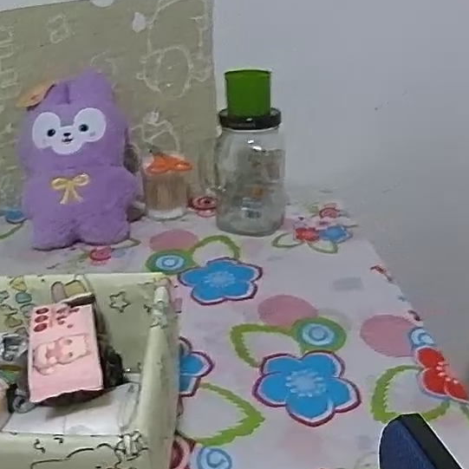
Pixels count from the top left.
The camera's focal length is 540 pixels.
Pretend the robot grabs the green lid and brings it to the purple plush toy. Does the gripper carry it left or right in the frame? left
Using the pink packet as the origin, is the green lid up or down along the image's vertical axis? up
With fingers that open to 21 centimetres, is the purple plush toy narrow enough for the gripper to close around it? Yes or no? yes
